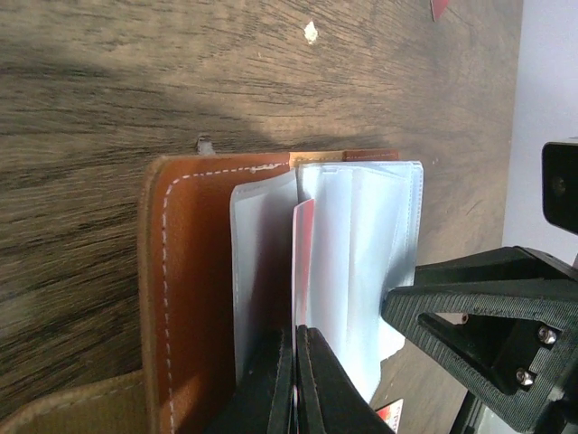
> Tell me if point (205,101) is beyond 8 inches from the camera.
No.
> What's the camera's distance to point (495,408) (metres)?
0.151 metres from the camera.
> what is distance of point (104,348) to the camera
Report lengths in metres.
About 0.079 metres.
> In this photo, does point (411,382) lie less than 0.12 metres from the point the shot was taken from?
No.
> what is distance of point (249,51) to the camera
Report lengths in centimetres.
Point (249,51) sits about 10.4 centimetres away.
